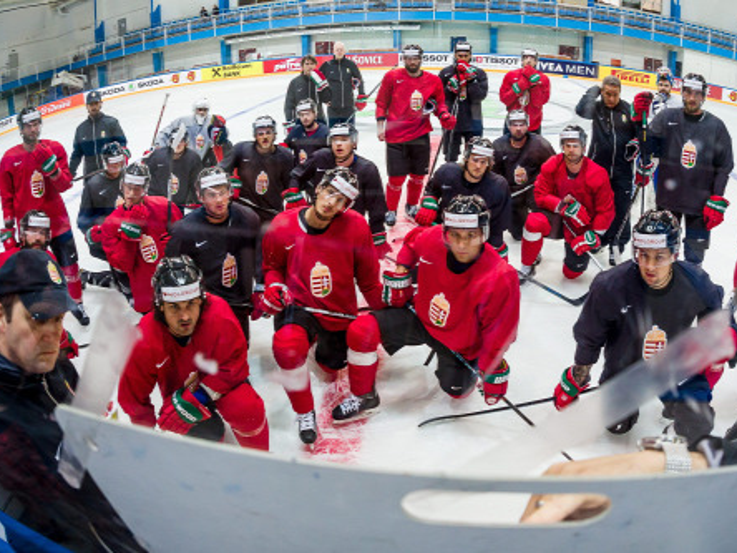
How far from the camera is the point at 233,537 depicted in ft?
3.03

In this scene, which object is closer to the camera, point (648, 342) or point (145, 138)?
point (648, 342)

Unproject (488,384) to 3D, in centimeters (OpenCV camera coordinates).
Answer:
(49, 44, 321)

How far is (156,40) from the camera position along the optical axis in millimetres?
8907

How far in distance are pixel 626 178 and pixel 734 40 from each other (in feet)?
6.83

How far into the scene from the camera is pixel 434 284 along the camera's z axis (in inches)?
140

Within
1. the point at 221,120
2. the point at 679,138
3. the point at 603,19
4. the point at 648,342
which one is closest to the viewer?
the point at 648,342

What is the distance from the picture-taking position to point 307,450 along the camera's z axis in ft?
9.76

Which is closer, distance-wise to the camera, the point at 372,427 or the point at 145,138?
the point at 372,427

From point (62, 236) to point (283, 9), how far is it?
11.9 m

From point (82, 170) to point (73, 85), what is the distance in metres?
0.83

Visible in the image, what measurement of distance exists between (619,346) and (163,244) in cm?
244

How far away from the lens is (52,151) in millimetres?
3970

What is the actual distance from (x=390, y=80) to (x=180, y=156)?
100 inches

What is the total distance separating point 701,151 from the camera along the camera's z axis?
5.15 m

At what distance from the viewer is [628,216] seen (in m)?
5.89

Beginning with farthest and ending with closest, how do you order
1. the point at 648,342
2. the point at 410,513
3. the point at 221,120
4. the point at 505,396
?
the point at 221,120 → the point at 505,396 → the point at 648,342 → the point at 410,513

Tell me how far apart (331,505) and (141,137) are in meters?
4.98

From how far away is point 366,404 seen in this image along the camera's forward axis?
11.8 feet

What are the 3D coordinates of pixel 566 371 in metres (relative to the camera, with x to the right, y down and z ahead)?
(0.68, 0.33, 2.71)

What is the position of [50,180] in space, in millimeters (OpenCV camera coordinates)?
(-1507, -458, 3908)

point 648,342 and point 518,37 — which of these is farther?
point 518,37

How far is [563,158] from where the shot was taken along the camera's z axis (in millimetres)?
5493
